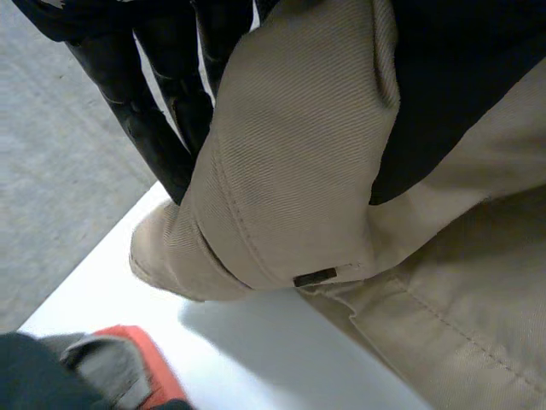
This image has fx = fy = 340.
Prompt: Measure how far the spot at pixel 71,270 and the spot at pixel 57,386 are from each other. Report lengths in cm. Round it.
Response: Straight line: 34 centimeters.

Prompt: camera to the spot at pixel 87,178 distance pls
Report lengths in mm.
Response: Estimated at 504 millimeters.

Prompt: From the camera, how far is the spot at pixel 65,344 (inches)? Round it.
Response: About 10 inches.

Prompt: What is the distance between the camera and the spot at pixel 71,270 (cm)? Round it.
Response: 50 centimeters, roughly.

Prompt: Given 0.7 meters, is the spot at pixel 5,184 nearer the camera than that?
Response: yes

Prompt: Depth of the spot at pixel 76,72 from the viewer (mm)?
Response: It's 483 millimeters away.

